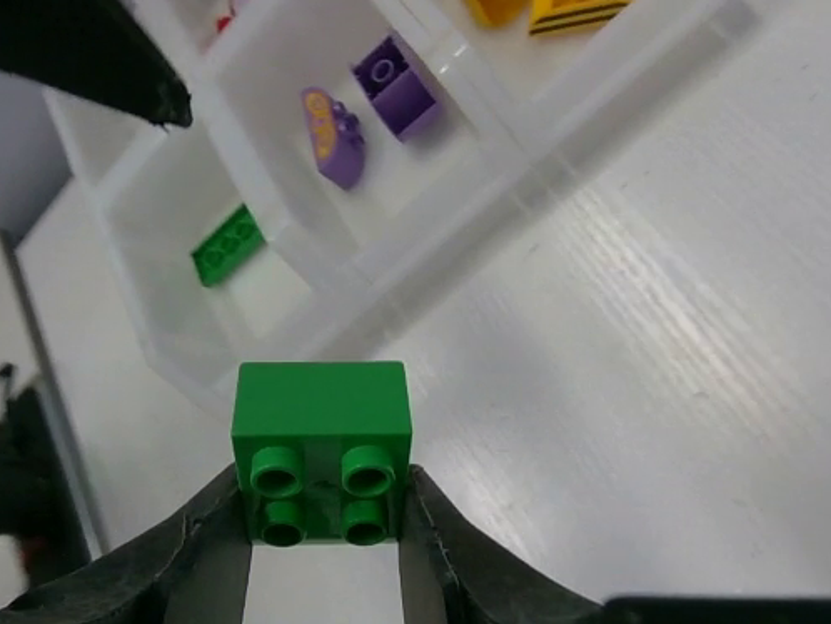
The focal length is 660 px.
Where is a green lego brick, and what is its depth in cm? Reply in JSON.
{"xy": [322, 432], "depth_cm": 11.2}
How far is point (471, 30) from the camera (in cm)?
39.3
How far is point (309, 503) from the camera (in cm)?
12.5
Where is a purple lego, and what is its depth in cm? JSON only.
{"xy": [337, 137], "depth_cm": 40.0}
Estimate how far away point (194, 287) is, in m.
0.482
